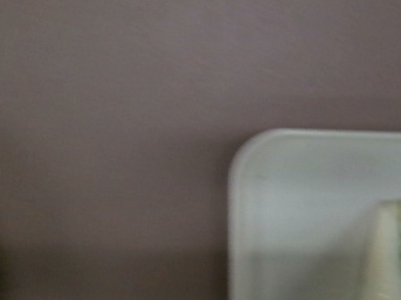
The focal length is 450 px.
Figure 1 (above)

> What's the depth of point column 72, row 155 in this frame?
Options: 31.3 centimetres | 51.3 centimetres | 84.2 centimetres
31.3 centimetres
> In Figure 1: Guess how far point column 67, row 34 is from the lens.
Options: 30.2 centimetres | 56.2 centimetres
30.2 centimetres
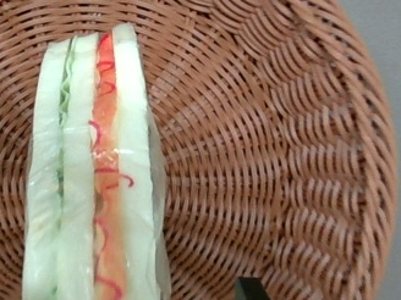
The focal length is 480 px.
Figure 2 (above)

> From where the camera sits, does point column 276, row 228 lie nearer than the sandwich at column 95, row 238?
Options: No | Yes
No
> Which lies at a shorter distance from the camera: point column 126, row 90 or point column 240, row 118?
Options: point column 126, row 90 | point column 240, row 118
point column 126, row 90
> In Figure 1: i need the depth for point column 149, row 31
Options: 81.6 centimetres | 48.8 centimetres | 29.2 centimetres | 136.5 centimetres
29.2 centimetres
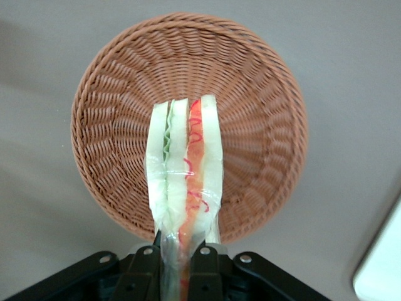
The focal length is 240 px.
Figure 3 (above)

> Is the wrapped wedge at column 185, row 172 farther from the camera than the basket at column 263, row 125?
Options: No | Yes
No
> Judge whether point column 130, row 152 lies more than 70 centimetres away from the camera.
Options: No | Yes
No
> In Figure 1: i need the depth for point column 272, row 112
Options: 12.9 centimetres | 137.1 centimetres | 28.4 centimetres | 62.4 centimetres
28.4 centimetres
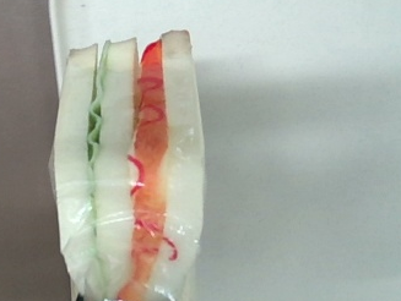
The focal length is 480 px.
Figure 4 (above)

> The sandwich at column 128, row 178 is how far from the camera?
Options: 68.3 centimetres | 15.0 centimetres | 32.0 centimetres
15.0 centimetres
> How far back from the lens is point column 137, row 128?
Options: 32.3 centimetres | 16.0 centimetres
16.0 centimetres
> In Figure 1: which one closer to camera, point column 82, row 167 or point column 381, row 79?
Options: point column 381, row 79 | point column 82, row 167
point column 381, row 79
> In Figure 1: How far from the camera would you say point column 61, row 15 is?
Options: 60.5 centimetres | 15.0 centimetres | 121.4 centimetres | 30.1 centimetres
30.1 centimetres
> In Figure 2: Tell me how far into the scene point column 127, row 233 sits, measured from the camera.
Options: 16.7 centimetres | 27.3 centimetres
16.7 centimetres
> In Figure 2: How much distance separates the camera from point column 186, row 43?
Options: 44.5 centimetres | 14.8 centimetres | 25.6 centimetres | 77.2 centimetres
25.6 centimetres
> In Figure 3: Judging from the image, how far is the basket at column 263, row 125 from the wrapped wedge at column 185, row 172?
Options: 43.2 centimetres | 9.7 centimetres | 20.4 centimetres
20.4 centimetres
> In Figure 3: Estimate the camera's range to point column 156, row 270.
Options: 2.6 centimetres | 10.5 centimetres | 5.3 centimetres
10.5 centimetres
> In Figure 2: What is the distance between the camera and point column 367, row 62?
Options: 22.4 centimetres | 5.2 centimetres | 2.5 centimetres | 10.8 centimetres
22.4 centimetres
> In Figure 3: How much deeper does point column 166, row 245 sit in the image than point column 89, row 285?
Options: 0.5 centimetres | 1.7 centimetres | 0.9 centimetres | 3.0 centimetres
3.0 centimetres
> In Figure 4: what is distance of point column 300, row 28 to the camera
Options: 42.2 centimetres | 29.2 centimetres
29.2 centimetres
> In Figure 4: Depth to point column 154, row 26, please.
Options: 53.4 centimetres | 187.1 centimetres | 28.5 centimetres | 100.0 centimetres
28.5 centimetres
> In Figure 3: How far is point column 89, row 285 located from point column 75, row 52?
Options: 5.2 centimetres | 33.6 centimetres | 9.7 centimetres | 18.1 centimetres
33.6 centimetres
